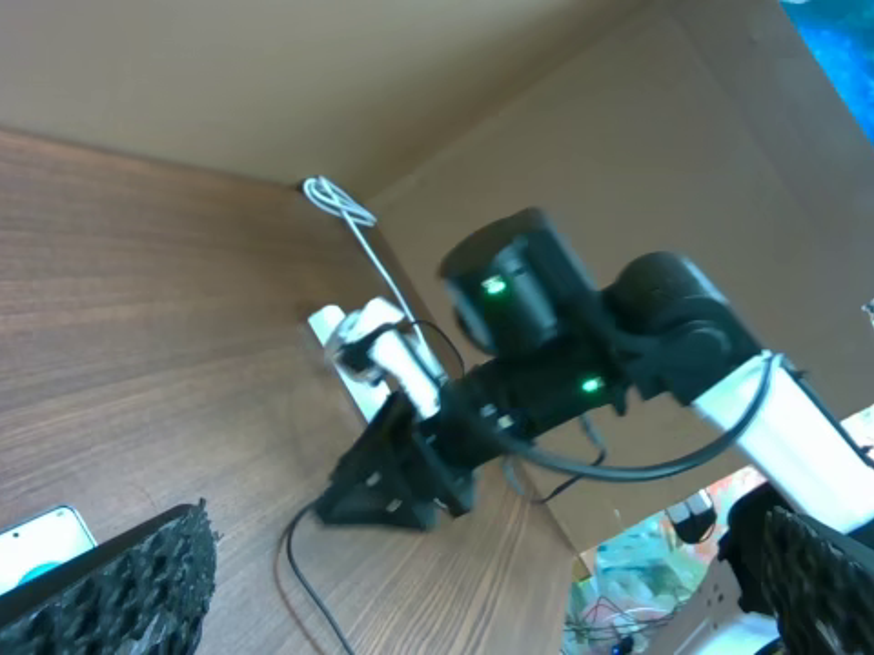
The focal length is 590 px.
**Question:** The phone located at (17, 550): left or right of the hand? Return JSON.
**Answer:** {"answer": "left"}

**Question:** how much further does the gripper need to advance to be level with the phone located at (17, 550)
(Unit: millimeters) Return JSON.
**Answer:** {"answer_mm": 159}

